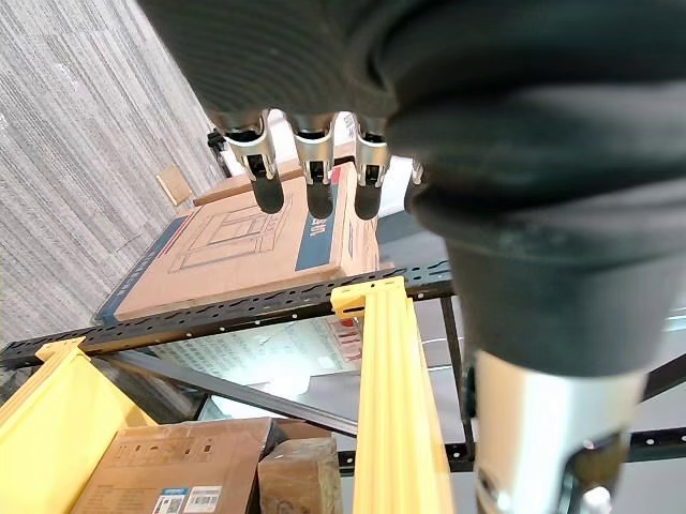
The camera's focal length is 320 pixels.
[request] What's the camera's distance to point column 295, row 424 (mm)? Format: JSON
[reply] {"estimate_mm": 543}
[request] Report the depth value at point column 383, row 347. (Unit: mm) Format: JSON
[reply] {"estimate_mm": 330}
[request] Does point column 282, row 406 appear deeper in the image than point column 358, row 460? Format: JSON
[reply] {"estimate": true}
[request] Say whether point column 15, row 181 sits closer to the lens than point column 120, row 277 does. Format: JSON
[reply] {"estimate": true}
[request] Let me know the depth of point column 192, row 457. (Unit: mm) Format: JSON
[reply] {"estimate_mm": 444}
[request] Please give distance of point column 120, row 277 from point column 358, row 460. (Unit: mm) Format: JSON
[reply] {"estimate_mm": 801}
